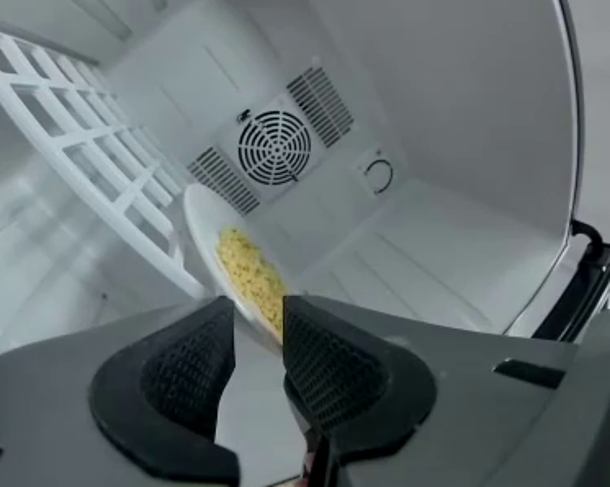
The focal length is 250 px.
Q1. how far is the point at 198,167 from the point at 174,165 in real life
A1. Somewhere around 3cm.

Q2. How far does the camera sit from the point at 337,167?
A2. Around 29cm.

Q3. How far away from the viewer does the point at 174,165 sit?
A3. Somewhere near 20cm.

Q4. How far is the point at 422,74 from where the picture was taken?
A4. 18cm or so.

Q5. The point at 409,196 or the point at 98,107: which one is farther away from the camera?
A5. It's the point at 409,196.

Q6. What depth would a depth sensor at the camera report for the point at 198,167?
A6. The camera is 23cm from the point at 198,167.

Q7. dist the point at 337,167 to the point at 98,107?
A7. Close to 25cm.

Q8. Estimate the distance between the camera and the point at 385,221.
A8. The point at 385,221 sits about 33cm away.

